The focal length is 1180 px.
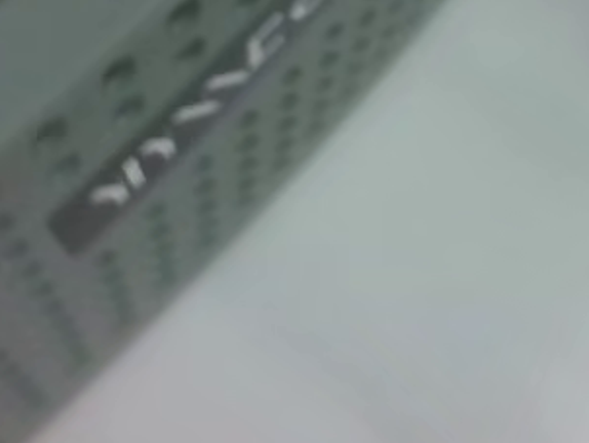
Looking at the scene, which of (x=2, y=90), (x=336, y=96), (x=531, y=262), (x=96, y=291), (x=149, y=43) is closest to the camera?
(x=2, y=90)

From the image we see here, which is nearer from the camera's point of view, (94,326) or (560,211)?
(94,326)

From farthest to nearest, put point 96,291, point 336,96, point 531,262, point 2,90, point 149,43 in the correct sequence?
point 531,262 → point 336,96 → point 96,291 → point 149,43 → point 2,90

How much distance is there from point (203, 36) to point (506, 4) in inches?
6.05

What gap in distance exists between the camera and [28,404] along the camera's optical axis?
8.05 inches

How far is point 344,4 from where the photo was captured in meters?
0.182

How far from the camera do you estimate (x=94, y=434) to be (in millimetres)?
247

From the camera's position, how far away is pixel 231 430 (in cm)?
25.0

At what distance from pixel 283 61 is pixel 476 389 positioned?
0.107 meters

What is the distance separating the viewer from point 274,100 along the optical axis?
0.615 feet

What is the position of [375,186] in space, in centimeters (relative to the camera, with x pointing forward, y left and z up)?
(26.6, -1.8, 0.8)

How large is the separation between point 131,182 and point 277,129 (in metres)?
0.049

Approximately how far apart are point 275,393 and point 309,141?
55 mm

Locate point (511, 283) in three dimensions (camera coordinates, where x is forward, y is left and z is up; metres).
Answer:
(0.262, -0.048, -0.014)

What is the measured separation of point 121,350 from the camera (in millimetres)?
248

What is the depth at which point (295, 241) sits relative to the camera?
0.857 feet

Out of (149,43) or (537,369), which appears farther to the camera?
(537,369)

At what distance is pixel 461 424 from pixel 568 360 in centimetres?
2.8

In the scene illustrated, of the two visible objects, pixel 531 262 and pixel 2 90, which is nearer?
pixel 2 90

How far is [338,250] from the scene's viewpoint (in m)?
0.261

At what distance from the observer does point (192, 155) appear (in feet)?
0.566

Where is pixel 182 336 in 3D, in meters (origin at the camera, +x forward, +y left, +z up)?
(0.254, 0.024, -0.024)

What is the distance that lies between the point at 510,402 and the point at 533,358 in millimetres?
11
